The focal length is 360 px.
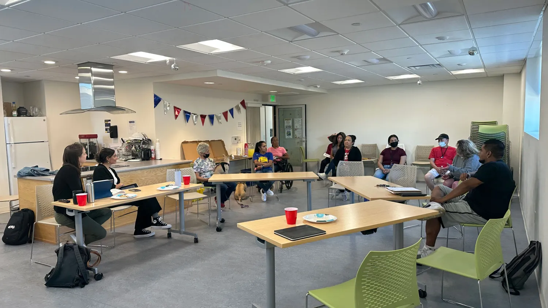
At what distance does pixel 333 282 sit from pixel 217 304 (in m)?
1.10

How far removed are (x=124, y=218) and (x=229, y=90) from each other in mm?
4495

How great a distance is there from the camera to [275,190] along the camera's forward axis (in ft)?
27.6

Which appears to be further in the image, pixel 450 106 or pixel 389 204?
pixel 450 106

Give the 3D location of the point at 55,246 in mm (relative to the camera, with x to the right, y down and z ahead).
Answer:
(-2805, 1190, 4648)

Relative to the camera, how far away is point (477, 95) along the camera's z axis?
8.73 m

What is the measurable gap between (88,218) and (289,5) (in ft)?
9.84

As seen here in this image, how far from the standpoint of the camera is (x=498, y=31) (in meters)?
4.20

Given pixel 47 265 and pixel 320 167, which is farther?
pixel 320 167

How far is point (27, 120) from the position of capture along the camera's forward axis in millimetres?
7113

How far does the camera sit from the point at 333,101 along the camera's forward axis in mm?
10680

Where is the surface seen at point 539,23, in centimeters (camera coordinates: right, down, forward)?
(285, -140, 388)

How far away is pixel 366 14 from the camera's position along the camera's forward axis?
3.46 meters

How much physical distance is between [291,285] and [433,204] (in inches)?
61.7

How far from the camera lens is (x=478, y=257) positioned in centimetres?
236

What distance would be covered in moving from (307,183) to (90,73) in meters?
3.77

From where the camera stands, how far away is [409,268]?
2.00 m

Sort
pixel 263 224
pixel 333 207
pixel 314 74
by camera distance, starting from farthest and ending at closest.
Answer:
pixel 314 74 → pixel 333 207 → pixel 263 224

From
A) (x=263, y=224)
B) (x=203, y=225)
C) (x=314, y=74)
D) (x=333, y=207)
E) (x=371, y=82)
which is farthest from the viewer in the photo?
(x=371, y=82)

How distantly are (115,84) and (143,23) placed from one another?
4543 mm

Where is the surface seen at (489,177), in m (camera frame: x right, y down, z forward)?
(2.03, 0.22, 3.40)

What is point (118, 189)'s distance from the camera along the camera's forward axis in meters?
4.49

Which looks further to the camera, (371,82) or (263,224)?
(371,82)
